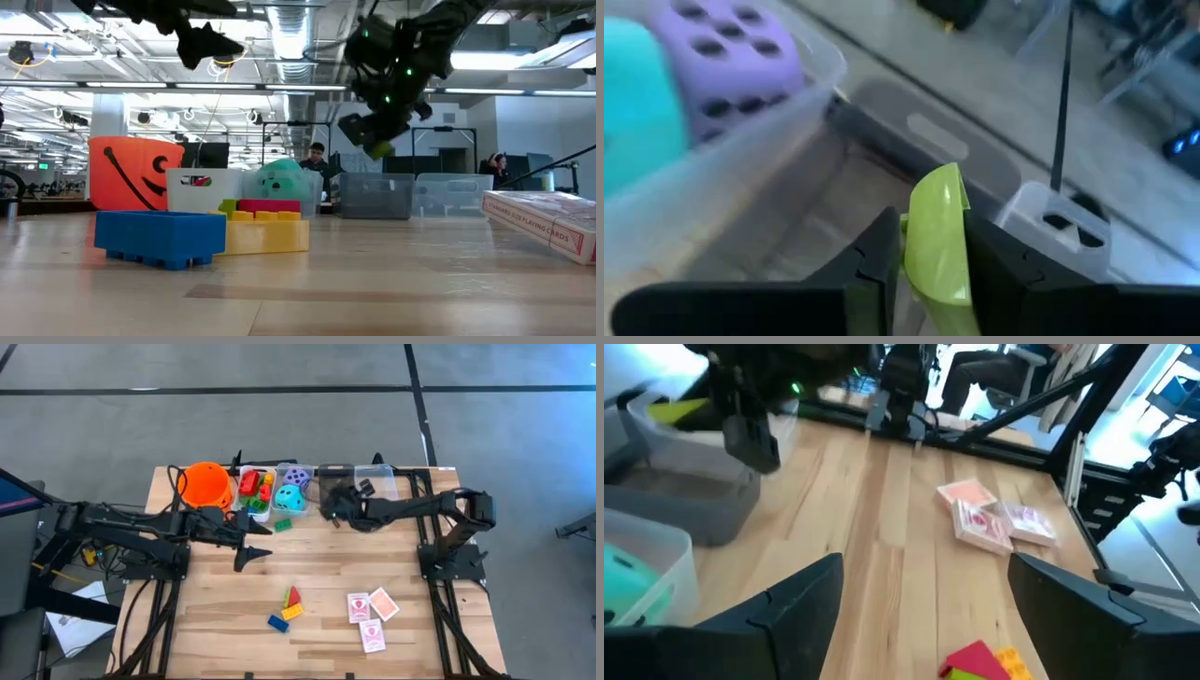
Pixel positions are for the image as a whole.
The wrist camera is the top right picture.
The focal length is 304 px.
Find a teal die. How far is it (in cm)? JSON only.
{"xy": [631, 107], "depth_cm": 13.8}
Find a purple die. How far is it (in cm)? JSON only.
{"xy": [726, 56], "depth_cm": 17.6}
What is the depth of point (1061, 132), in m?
2.217
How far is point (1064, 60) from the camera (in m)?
3.050
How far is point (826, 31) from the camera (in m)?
1.814
